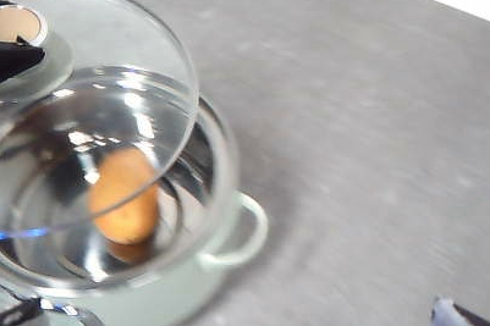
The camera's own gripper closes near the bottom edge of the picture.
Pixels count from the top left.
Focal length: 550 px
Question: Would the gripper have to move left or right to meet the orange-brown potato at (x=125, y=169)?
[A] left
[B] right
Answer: A

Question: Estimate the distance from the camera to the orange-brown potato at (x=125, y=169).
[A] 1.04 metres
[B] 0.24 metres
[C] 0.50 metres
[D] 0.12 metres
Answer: C

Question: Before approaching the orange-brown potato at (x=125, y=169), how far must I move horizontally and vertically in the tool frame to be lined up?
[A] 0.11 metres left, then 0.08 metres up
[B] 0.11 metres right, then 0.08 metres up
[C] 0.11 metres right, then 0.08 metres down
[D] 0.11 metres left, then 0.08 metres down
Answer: D

